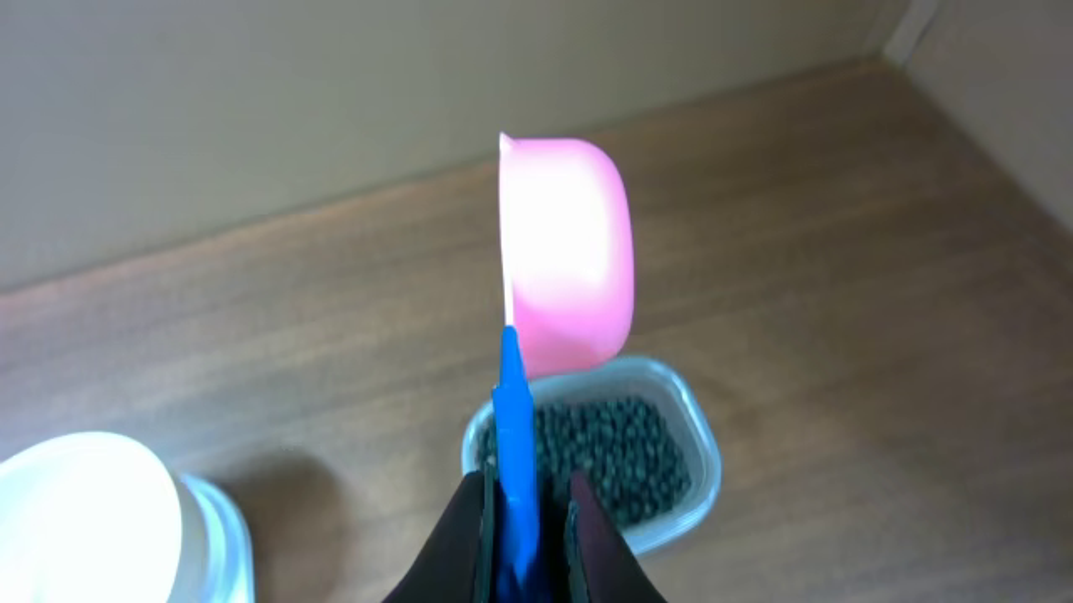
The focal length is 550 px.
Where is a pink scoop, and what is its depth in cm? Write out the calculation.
Location: (564, 211)
Edge pixels: (503, 256), (631, 248)
Apparent size = √((631 − 503)² + (256 − 248)²) = 128 px
Real size ≈ 3.2 cm
Distance = focal length × real size / apparent size = 550 × 3.2 / 128 = 13.8 cm
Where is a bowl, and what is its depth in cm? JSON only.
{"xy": [634, 376], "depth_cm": 38.1}
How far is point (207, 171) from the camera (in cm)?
50.3
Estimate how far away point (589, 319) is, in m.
0.133
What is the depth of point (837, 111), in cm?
58.5
